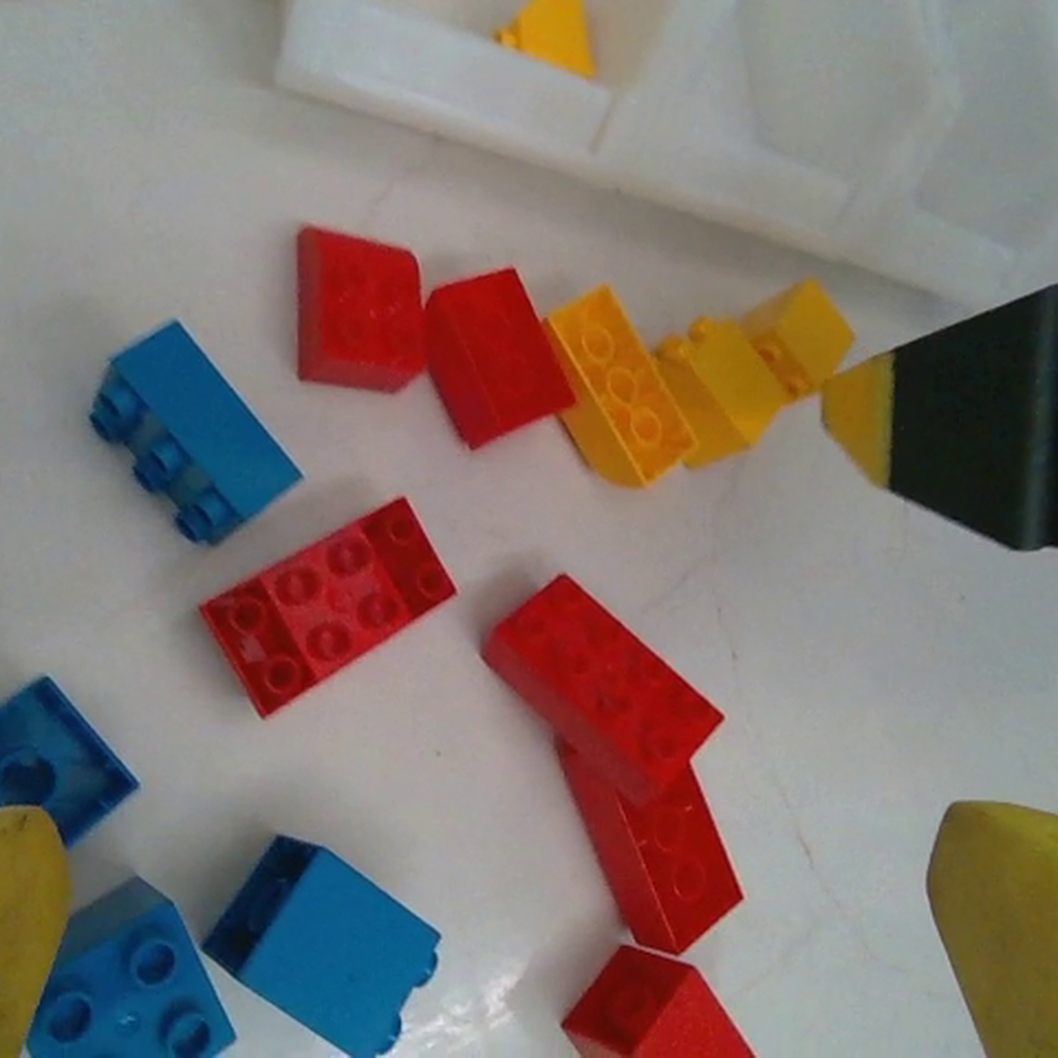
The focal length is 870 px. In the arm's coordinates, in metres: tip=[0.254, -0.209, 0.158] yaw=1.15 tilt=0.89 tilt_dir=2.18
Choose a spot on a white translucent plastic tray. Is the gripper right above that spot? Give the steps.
White translucent plastic tray: at (812, 133)
Where the gripper would land: (183, 812)
Error right in the picture ~ 0.224 m
Error up in the picture ~ 0.268 m
Picture right, in the arm's axes = (cos(yaw), sin(yaw)) = (cos(1.15), sin(1.15)) = (0.408, 0.913)
Picture up, in the arm's axes = (-sin(yaw), cos(yaw)) = (-0.913, 0.408)
Move = error right * picture right + error up * picture up = 0.224 * (0.408, 0.913) + 0.268 * (-0.913, 0.408) = (-0.153, 0.314) m
Target = tip + move = (0.254, -0.209) + (-0.153, 0.314) = (0.101, 0.105) m
Length of the move = sqrt((-0.153)**2 + 0.314**2) = 0.349 m
Lined up (within 0.02 m)? 0.349 >= 0.02, so no
